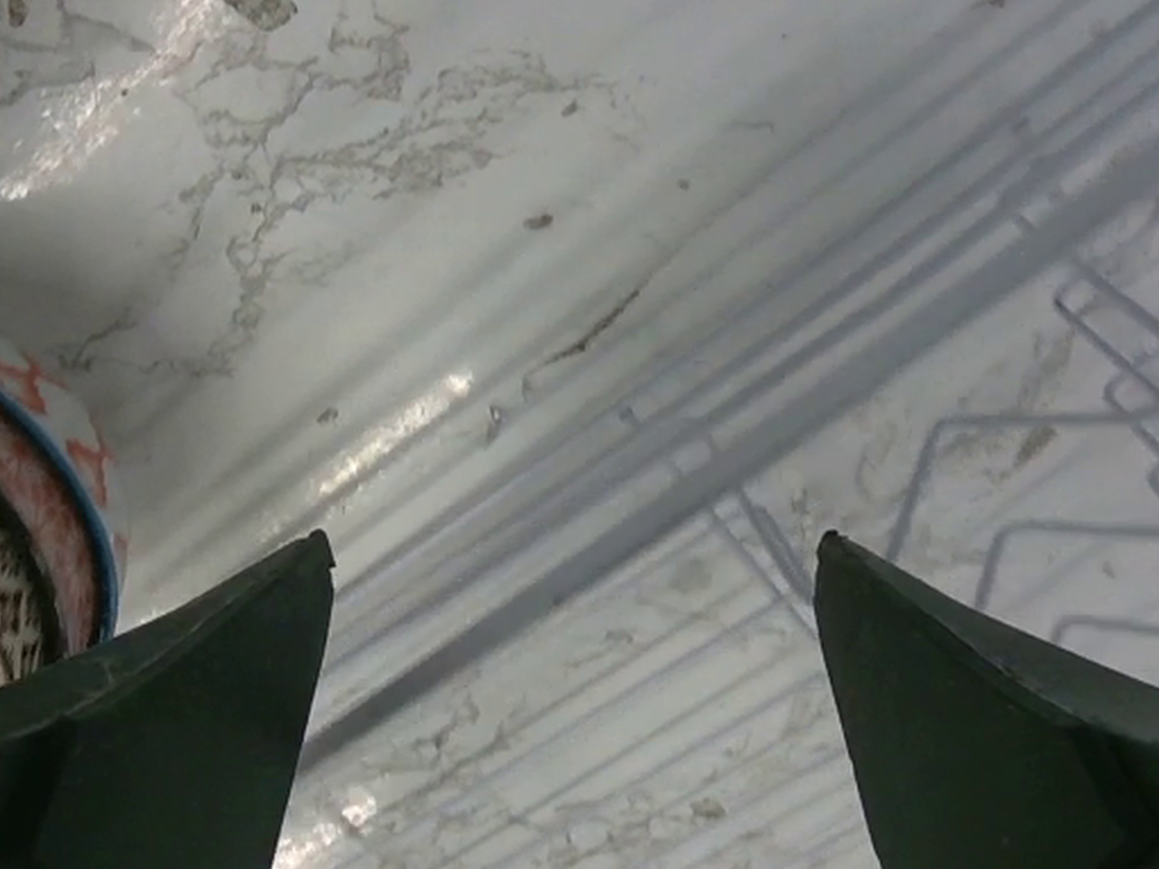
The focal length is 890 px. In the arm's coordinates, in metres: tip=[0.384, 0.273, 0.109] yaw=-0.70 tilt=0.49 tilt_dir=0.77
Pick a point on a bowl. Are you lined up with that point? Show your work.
Bowl: pixel (44, 409)
Where the gripper would land: (553, 378)
Gap right in the image ≈ -0.108 m
Gap up in the image ≈ 0.012 m (measured parallel to the ground, though from here the point appears below the landing spot)
Image right, in the arm's axes = (cos(yaw), sin(yaw)) = (cos(-0.70), sin(-0.70)) = (0.765, -0.644)
Image up, in the arm's axes = (-sin(yaw), cos(yaw)) = (0.644, 0.765)
Move = gap right × image right + gap up × image up = -0.108 × (0.765, -0.644) + 0.012 × (0.644, 0.765) = (-0.075, 0.079) m
Target = tip + move = (0.384, 0.273) + (-0.075, 0.079) = (0.309, 0.352) m
Length of the move = √((-0.075)² + 0.079²) = 0.109 m
Lined up (within 0.02 m)? 0.109 ≥ 0.02, so no
